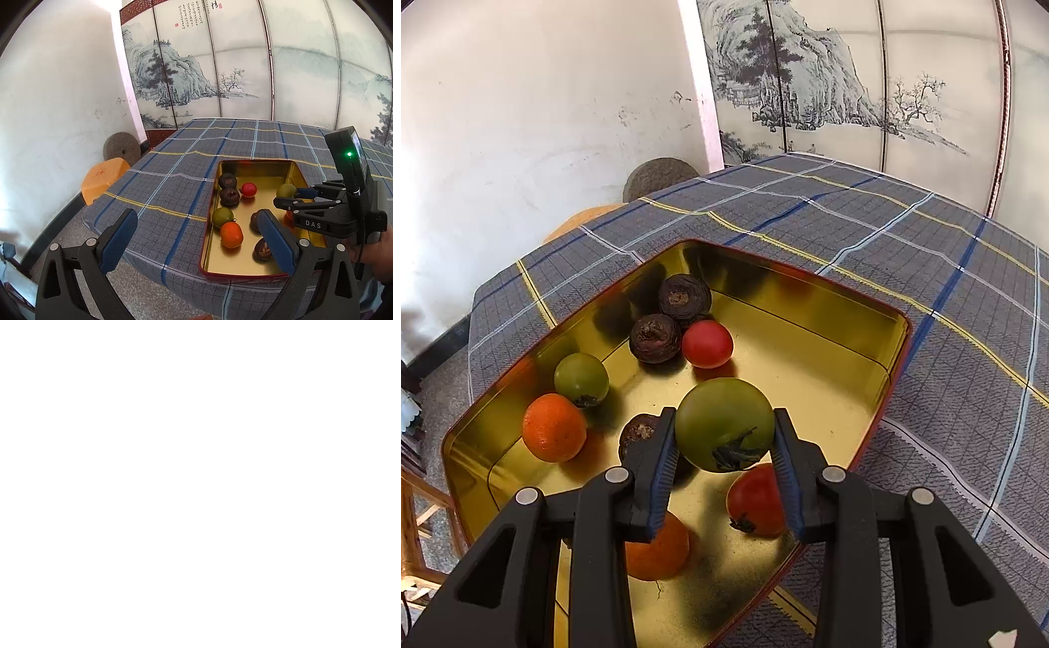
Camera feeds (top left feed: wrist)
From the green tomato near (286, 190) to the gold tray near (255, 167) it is 11.5 cm.
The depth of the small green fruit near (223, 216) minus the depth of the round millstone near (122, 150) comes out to -128.0 cm.
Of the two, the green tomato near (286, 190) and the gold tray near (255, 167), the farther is the gold tray.
